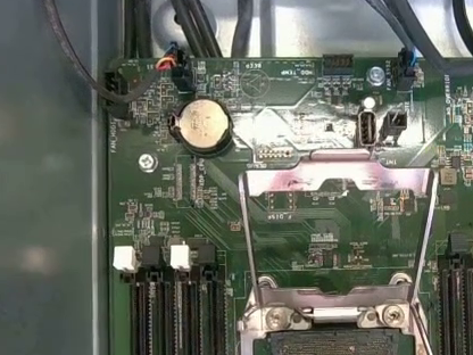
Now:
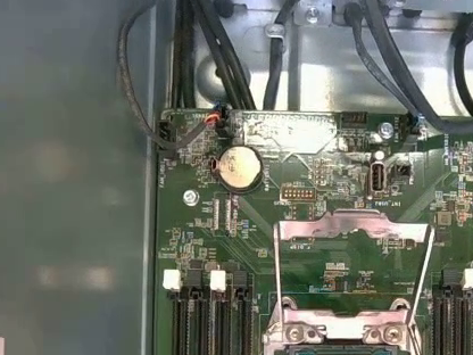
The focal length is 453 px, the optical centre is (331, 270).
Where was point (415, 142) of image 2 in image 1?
[411, 90]
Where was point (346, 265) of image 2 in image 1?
[334, 236]
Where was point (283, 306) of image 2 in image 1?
[260, 285]
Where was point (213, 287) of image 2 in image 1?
[174, 265]
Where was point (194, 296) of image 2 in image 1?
[153, 277]
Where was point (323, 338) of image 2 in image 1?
[310, 322]
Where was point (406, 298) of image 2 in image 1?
[407, 272]
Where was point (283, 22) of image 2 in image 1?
out of view
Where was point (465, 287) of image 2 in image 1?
out of view
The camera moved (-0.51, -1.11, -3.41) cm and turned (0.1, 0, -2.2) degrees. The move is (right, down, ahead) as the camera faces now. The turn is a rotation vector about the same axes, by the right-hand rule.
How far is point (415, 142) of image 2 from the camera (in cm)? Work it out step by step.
Same point in image 1: (411, 90)
Lens distortion: small
Without the rotation = (411, 90) rotated by (-0.1, 0, 2.2) degrees = (418, 94)
Shift in y = 94 - 142 = -48 px
Pixels from centre = 94 - 270 = -176 px
Depth = (focal length · move down - pixels from centre · move ahead) / shift = (453 · (-1.11) - (-176) · (-3.41)) / (-48) = (-502.83 - 600.16) / (-48) = -1102.99 / (-48) = 23.0 cm
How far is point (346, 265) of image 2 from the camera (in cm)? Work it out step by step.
Same point in image 1: (334, 236)
Lens distortion: small
Without the rotation = (334, 236) rotated by (-0.1, 0, 2.2) degrees = (335, 237)
Shift in y = 237 - 265 = -28 px
Pixels from centre = 237 - 270 = -33 px
Depth = (focal length · move down - pixels from centre · move ahead) / shift = (453 · (-1.11) - (-33) · (-3.41)) / (-28) = (-502.83 - 112.53) / (-28) = -615.36 / (-28) = 22.0 cm
